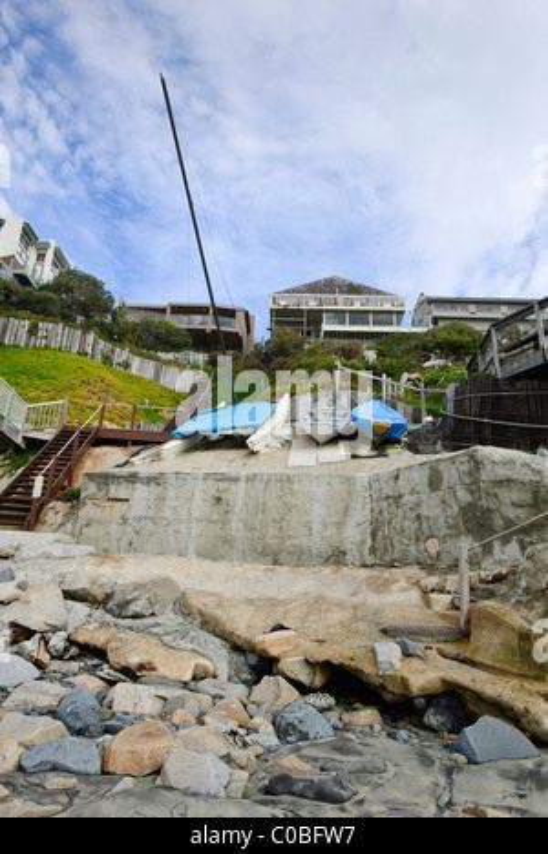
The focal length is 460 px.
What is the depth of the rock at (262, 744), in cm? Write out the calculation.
Edges: (246, 742), (279, 742)
True size ≈ 21.3 cm
Size in the image = 279 − 246 = 33 px
Distance = focal length × true size ÷ size in the image = 460 × 21.3 ÷ 33 = 296.9 cm
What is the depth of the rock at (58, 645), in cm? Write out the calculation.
Edges: (58, 631), (58, 657)
True size ≈ 26.4 cm
Size in the image = 657 − 631 = 26 px
Distance = focal length × true size ÷ size in the image = 460 × 26.4 ÷ 26 = 467.1 cm
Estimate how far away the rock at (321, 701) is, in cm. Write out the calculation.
Edges: (309, 693), (334, 708)
True size ≈ 23.9 cm
Size in the image = √((334 − 309)² + (708 − 693)²) = 29 px
Distance = focal length × true size ÷ size in the image = 460 × 23.9 ÷ 29 = 379.1 cm
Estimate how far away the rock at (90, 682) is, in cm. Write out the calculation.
Edges: (69, 677), (106, 691)
True size ≈ 33.9 cm
Size in the image = √((106 − 69)² + (691 − 677)²) = 40 px
Distance = focal length × true size ÷ size in the image = 460 × 33.9 ÷ 40 = 389.9 cm
